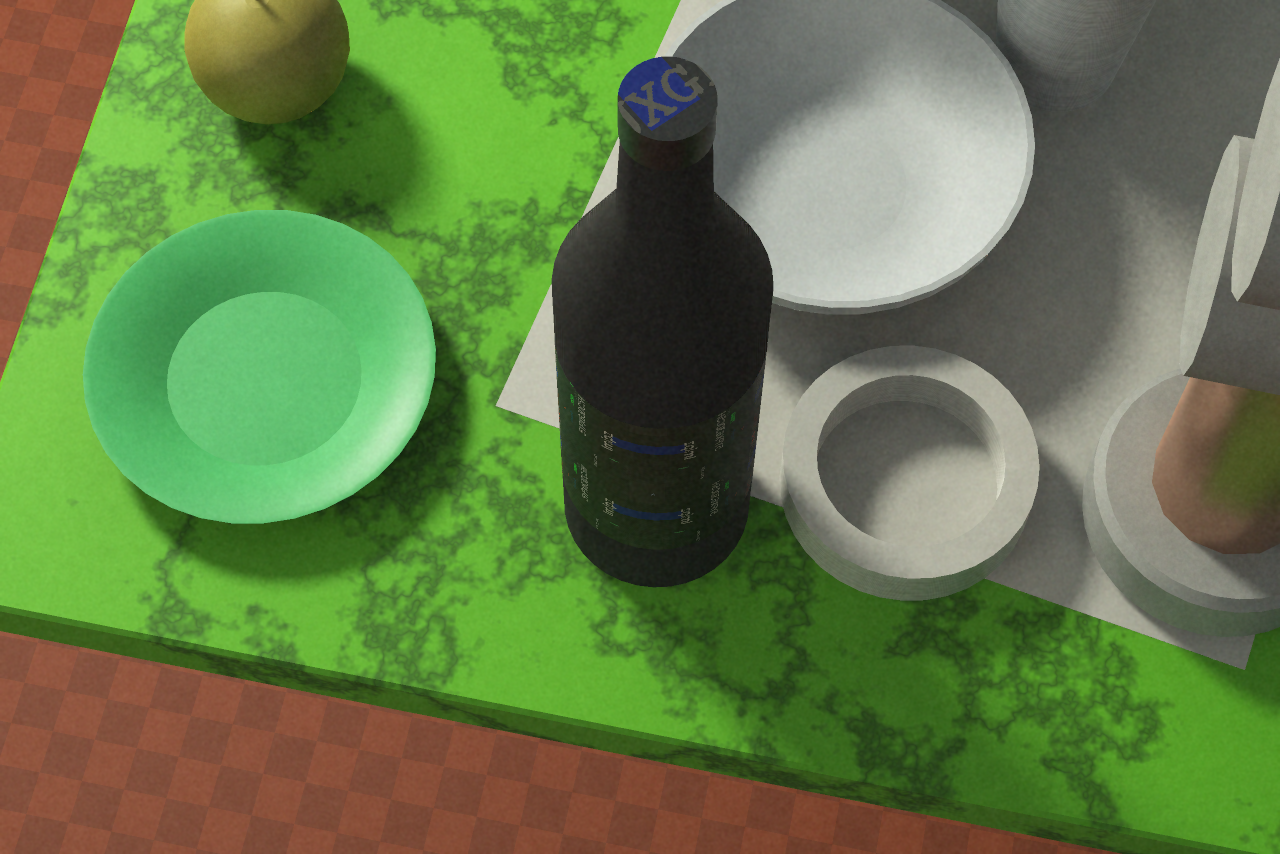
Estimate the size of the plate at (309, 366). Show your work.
Physical size ≈ 14.4 cm
Opposite edges: (84, 366), (434, 366)
Apparent size = 434 - 84 = 350 px
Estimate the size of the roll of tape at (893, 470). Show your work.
Physical size ≈ 10.3 cm
Opposite edges: (782, 455), (1036, 491)
Apparent size = √((1036 - 782)² + (491 - 455)²) = 257 px
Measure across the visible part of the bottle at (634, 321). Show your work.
Physical size ≈ 7.3 cm
Opposite edges: (554, 321), (769, 321)
Apparent size = 769 - 554 = 215 px
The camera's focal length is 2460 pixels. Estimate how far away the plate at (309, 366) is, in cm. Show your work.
Depth = focal length · physical size / apparent size = 2460 · 14.4 / 350 = 101.2 cm
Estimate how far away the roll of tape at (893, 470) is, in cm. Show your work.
Depth = focal length · physical size / apparent size = 2460 · 10.3 / 257 = 98.6 cm
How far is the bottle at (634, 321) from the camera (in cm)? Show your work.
Depth = focal length · physical size / apparent size = 2460 · 7.3 / 215 = 83.5 cm
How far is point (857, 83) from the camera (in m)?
1.09
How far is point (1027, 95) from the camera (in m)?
1.08
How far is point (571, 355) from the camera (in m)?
0.84
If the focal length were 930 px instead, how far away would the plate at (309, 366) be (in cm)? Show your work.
Depth = focal length · physical size / apparent size = 930 · 14.4 / 350 = 38.3 cm
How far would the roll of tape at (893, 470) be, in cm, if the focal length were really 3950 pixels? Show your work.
Depth = focal length · physical size / apparent size = 3950 · 10.3 / 257 = 158.3 cm
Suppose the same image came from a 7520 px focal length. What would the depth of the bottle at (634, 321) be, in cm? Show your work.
Depth = focal length · physical size / apparent size = 7520 · 7.3 / 215 = 255.3 cm
